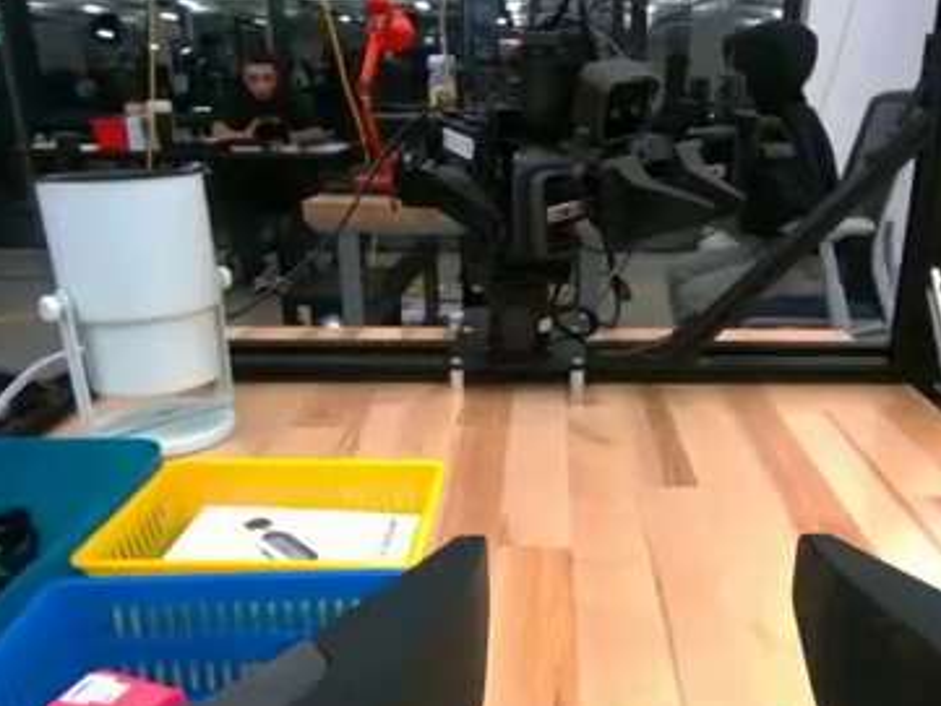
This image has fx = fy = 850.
the white printed card at (277, 537) ahead of fingertips along the tool axis:
28.5 centimetres.
the white printed card at (277, 537) left or right of hand:
Left.
